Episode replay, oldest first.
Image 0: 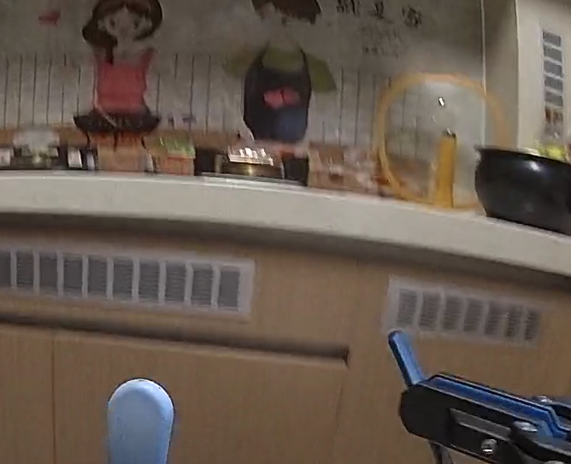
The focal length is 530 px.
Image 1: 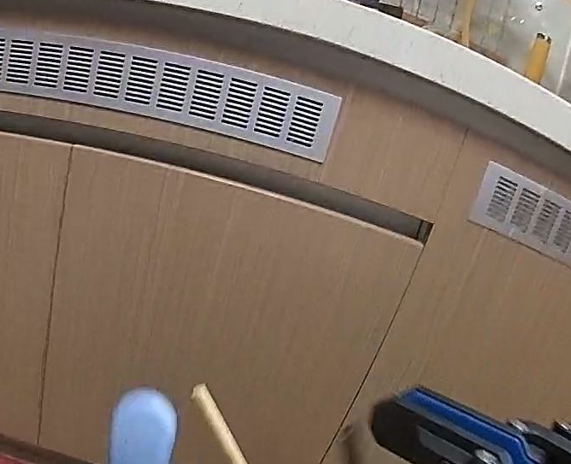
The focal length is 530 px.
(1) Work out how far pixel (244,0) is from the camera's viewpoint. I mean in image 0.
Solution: About 125.0 cm.
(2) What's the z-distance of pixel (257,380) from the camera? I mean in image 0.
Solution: 75.0 cm, roughly.
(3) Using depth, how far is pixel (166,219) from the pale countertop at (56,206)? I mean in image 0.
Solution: ~15.4 cm
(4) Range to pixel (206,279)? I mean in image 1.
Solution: Maybe 65.5 cm.
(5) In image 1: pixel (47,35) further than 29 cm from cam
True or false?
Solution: true
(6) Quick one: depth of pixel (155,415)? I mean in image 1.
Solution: The camera is 9.9 cm from pixel (155,415).
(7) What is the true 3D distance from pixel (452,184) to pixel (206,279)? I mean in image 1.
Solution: They're about 33.1 cm apart.
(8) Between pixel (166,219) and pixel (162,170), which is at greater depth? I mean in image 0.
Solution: I think pixel (162,170).
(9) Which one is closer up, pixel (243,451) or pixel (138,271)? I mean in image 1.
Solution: The closer one is pixel (138,271).
